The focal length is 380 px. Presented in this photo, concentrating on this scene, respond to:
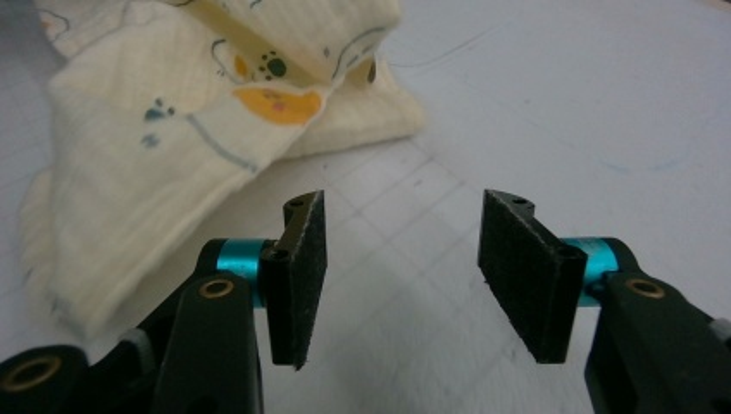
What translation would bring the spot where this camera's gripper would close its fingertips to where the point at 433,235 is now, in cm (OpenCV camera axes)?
(2.0, 0.6, 4.5)

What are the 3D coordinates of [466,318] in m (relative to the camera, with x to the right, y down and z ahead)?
(0.037, 0.041, 0.137)

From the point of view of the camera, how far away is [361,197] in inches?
6.64

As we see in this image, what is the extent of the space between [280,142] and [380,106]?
75 mm

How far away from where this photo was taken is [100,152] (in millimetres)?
116

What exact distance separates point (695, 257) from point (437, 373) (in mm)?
120

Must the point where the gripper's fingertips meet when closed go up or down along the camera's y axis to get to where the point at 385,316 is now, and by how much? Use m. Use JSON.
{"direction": "down", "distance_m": 0.034}

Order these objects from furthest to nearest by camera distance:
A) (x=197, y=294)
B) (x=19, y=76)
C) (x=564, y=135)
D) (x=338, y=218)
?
(x=19, y=76) > (x=564, y=135) > (x=338, y=218) > (x=197, y=294)

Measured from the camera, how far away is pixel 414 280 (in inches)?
5.73

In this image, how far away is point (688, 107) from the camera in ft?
0.68

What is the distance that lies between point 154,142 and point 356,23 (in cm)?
9.3

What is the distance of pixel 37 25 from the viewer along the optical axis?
25.0 cm

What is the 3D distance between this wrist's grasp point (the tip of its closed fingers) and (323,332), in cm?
5.0

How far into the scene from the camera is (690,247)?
15.5cm

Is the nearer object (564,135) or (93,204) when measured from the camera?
(93,204)

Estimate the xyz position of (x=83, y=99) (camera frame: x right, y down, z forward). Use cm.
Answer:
(-10.0, -3.8, 13.2)

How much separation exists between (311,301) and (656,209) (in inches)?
6.50

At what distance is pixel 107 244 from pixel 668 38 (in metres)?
0.33

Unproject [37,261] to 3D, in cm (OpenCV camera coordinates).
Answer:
(-11.1, 1.9, 12.5)

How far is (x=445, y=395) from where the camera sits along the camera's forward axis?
122mm

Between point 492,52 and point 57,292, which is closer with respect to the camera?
point 57,292

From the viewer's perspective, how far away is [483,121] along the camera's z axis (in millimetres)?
198

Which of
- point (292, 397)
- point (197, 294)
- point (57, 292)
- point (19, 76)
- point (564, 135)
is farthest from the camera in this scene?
point (19, 76)

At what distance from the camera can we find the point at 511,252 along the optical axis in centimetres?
8.8

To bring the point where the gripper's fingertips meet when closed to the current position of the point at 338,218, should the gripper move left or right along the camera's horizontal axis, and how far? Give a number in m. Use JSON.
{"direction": "left", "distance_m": 0.020}

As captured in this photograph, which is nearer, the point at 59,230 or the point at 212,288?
the point at 212,288
